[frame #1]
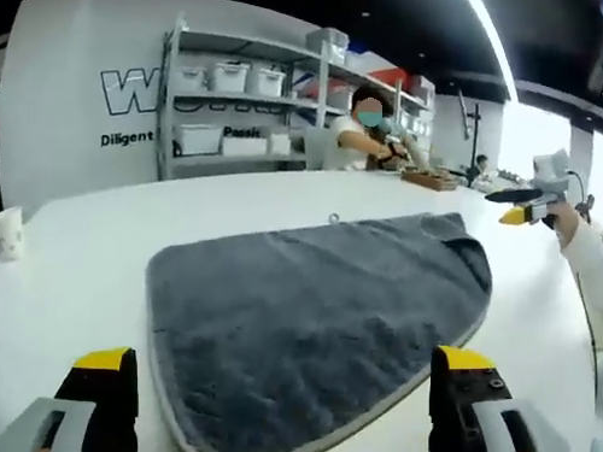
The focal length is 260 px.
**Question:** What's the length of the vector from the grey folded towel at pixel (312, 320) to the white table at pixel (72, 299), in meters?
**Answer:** 0.28 m

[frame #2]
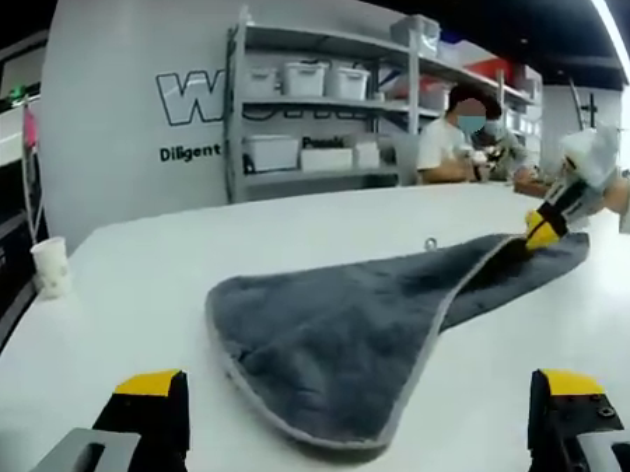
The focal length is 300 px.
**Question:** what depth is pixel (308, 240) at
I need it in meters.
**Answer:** 0.56 m

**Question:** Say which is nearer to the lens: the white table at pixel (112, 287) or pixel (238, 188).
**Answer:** the white table at pixel (112, 287)

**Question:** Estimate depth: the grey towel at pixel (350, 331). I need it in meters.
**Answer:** 0.27 m

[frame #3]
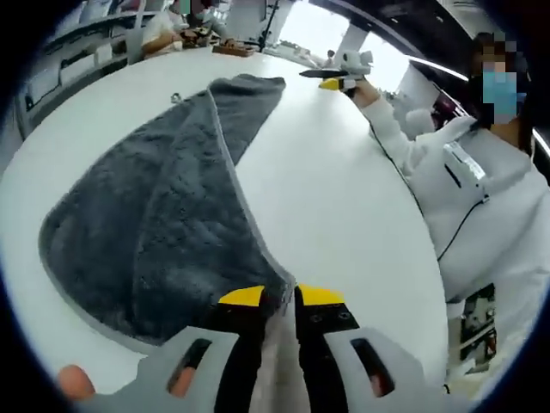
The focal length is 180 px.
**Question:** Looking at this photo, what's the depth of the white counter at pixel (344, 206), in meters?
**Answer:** 0.25 m

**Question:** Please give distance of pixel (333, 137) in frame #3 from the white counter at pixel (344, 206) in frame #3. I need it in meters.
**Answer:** 0.22 m

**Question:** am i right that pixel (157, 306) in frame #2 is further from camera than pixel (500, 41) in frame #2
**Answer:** nope

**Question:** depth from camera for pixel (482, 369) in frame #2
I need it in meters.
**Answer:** 0.21 m

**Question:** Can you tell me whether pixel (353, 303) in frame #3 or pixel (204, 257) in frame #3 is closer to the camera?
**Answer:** pixel (204, 257) in frame #3

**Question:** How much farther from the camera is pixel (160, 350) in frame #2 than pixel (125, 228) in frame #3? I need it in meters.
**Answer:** 0.13 m

